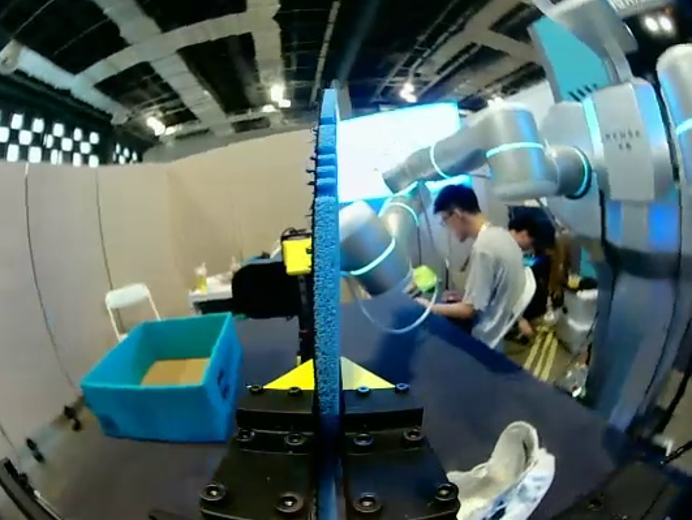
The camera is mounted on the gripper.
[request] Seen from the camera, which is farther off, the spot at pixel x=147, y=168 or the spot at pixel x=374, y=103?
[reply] The spot at pixel x=374, y=103.
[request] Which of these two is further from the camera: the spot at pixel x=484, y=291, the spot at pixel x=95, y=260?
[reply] My answer is the spot at pixel x=95, y=260.
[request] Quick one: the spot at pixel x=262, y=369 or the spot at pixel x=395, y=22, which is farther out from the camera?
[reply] My answer is the spot at pixel x=395, y=22.
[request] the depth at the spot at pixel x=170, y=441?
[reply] The spot at pixel x=170, y=441 sits about 37 centimetres away.
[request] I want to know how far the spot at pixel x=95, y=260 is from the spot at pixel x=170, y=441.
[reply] Around 214 centimetres, point to point.
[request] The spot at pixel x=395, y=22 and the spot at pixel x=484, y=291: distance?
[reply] Somewhere around 479 centimetres.
